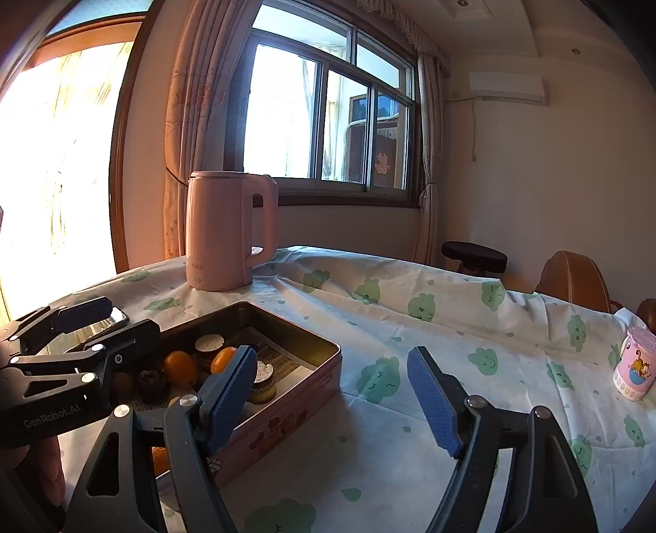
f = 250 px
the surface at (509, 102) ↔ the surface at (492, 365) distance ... 104.8 in
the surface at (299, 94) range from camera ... 47.9 in
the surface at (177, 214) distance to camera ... 33.2 in
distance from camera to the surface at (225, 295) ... 16.2 in
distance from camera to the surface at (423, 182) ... 83.5 in
